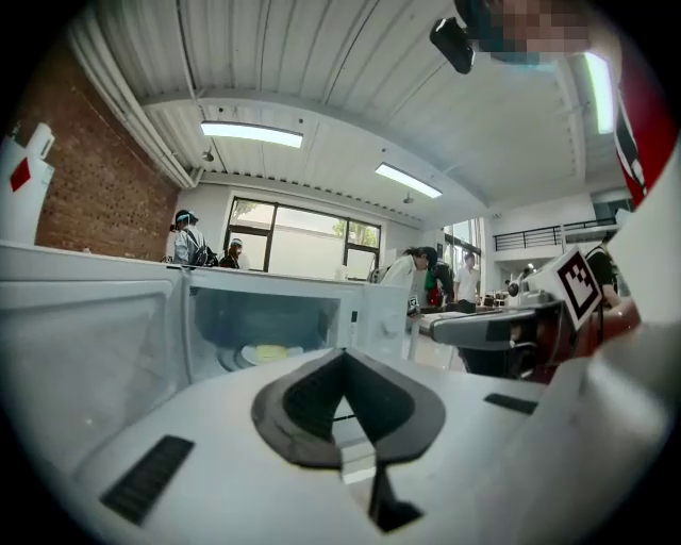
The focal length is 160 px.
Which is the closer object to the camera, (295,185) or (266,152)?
(266,152)

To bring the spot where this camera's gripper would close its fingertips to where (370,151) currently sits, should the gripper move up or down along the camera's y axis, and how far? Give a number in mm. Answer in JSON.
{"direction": "up", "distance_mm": 1650}

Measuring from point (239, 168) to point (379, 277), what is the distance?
2836mm

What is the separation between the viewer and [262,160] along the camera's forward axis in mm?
2039

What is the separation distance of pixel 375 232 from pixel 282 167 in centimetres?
240.1

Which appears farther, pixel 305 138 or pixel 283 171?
pixel 283 171

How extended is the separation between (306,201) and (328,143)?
1.332 metres

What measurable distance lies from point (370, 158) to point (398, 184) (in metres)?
0.810

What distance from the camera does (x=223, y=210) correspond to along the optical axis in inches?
92.38

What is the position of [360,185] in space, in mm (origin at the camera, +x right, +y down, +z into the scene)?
(336, -1549, 2719)

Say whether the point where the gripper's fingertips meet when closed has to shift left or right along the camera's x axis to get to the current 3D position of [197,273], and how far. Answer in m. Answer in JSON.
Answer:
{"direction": "left", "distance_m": 0.213}

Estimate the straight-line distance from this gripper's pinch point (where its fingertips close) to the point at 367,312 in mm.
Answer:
180

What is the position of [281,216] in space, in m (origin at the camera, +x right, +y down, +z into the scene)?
(-1.176, -1.052, 2.934)

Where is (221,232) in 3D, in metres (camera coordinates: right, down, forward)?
(-2.048, -0.648, 2.333)

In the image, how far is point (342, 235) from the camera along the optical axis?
3.405 metres

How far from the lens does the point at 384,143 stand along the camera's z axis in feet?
4.783

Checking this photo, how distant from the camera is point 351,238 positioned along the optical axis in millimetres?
3453

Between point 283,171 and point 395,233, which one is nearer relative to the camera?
point 283,171

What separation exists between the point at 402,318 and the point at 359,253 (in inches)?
128.53

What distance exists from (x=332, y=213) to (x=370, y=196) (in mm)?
868

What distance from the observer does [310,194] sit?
2835mm

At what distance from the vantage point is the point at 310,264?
3123 millimetres

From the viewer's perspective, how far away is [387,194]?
2907 millimetres

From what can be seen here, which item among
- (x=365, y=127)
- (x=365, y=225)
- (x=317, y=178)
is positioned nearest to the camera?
(x=365, y=127)

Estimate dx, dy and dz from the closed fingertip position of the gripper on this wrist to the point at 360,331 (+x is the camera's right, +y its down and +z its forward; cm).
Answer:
(2.7, 6.3, 18.1)

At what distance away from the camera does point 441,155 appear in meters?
1.676

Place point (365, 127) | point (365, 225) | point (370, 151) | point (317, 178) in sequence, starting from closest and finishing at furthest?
point (365, 127) < point (370, 151) < point (317, 178) < point (365, 225)
